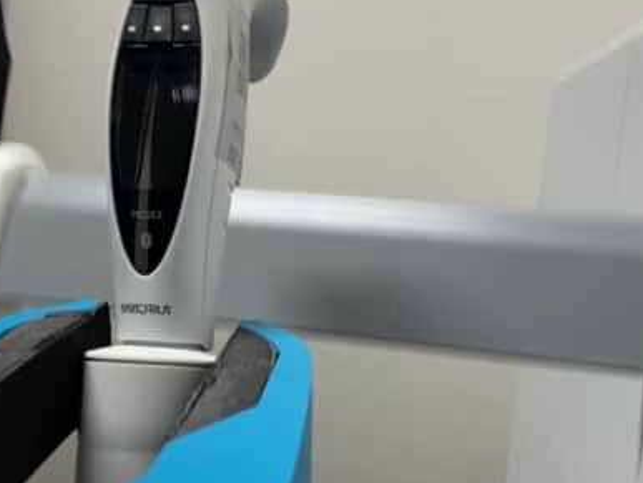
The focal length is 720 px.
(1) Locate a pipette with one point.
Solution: column 175, row 125
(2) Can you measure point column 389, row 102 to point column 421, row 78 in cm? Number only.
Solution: 4.8
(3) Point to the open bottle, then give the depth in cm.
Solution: Open bottle not visible.
